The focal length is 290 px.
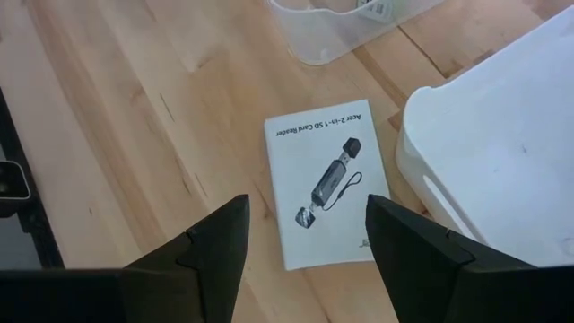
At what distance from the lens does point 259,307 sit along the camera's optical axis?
0.223 metres

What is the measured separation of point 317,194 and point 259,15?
7.07 inches

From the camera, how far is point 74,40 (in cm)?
31.3

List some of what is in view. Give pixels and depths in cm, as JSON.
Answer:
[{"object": "white SD card reader packet", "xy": [327, 182], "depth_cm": 21.8}]

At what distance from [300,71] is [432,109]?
0.112m

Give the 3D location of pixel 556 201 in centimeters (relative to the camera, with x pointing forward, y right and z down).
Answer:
(20.0, 18.8, 2.7)

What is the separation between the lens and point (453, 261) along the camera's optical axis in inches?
2.43

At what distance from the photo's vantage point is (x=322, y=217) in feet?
0.702

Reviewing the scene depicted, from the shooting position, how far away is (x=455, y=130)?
22.1 cm

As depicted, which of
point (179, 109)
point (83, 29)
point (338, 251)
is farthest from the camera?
point (83, 29)

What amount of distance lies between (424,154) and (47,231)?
322mm

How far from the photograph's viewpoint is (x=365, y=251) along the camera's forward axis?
0.672 ft

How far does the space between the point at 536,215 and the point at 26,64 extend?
0.497 metres

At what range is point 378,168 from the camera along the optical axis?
21.5cm

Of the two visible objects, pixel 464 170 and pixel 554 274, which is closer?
pixel 554 274

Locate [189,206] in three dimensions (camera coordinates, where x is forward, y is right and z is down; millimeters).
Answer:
(250, -82, 38)

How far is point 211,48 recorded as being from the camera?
0.915 ft

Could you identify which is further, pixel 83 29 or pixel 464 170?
pixel 83 29
